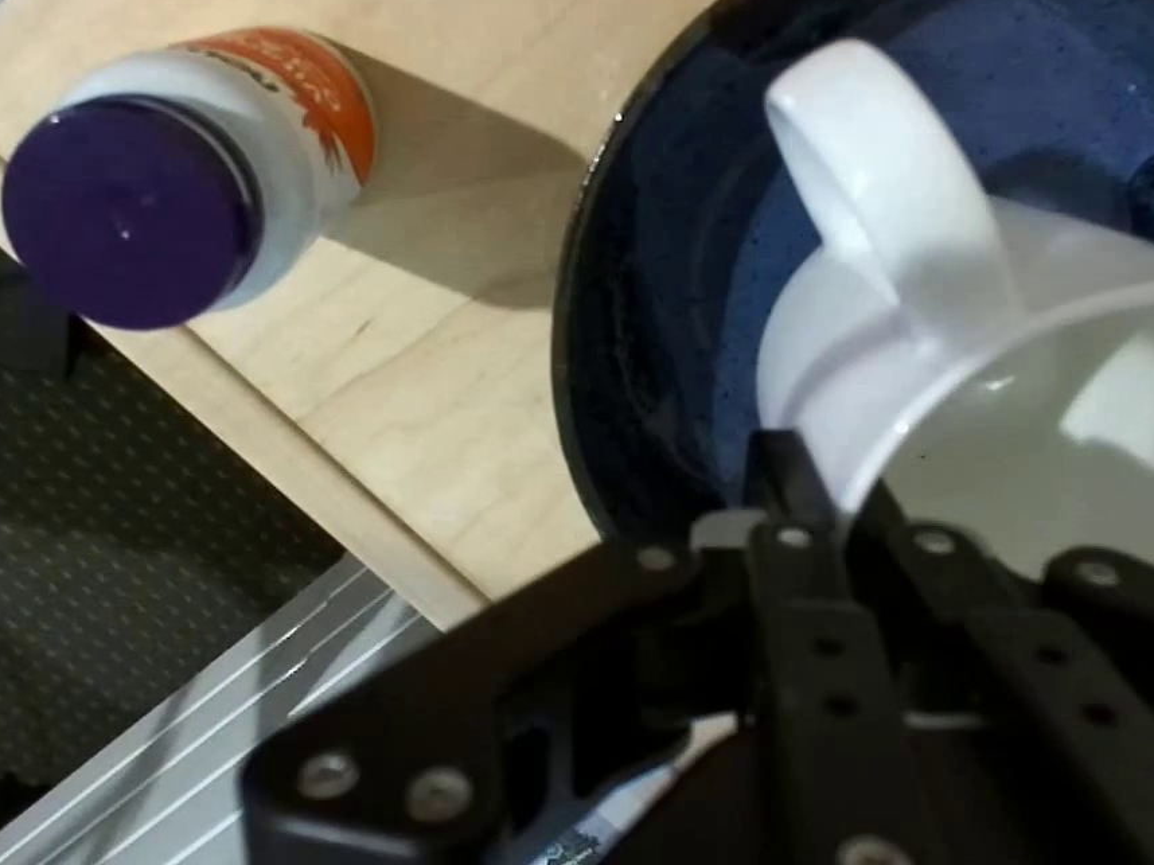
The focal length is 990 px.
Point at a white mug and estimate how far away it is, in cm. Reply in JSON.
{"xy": [1092, 396], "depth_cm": 21.1}
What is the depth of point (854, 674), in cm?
9.2
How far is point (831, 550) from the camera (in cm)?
12.6
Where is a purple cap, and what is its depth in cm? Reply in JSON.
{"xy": [131, 210], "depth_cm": 16.6}
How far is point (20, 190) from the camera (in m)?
0.164
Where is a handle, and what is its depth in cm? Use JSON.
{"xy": [877, 167], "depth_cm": 14.7}
